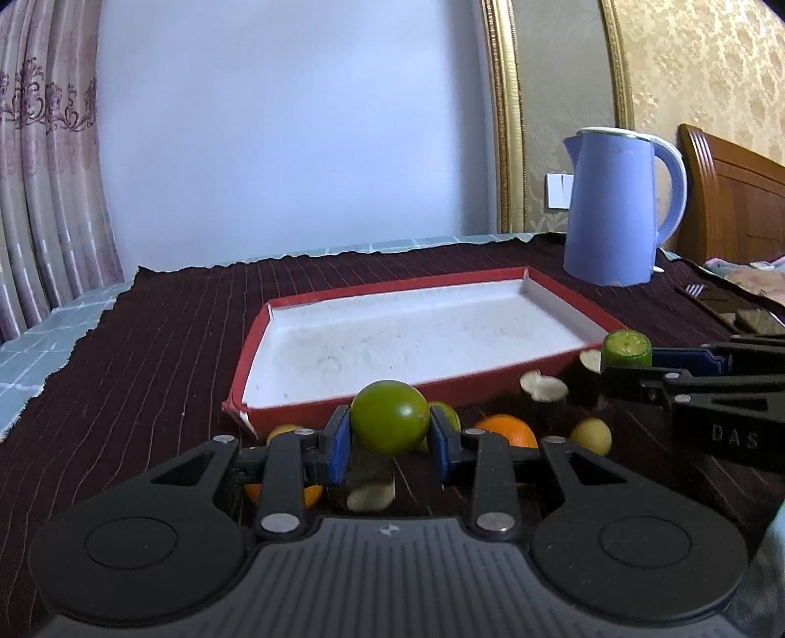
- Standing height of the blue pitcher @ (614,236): 213 millimeters
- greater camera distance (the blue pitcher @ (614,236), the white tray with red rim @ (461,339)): the blue pitcher
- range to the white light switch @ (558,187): 816 millimeters
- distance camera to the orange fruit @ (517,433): 182 millimeters
